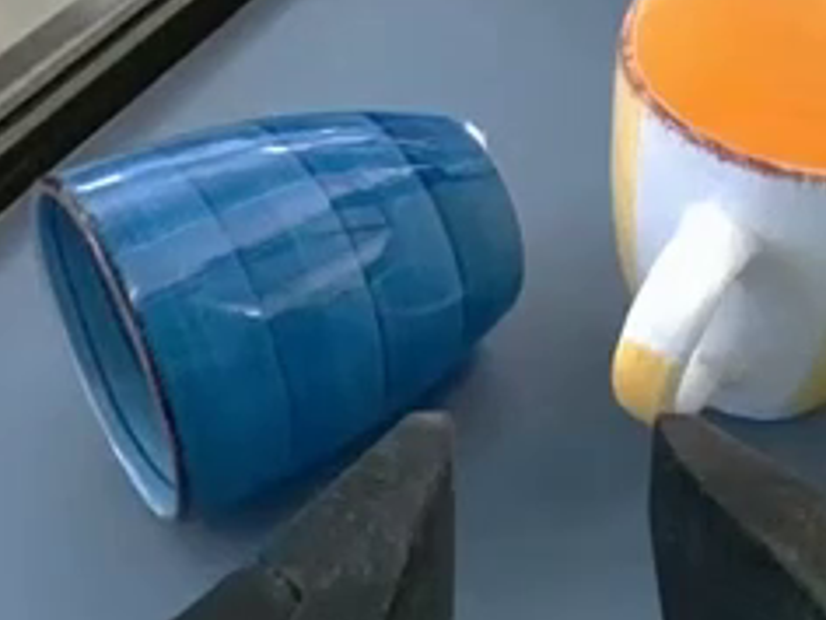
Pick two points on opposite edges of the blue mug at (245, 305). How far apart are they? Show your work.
Real size ≈ 11.7 cm
Edge pixels: (77, 362), (512, 217)
Size in the image = √((512 − 77)² + (362 − 217)²) = 459 px
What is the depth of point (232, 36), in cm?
42.2
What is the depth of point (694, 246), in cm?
23.4
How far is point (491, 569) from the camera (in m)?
0.276
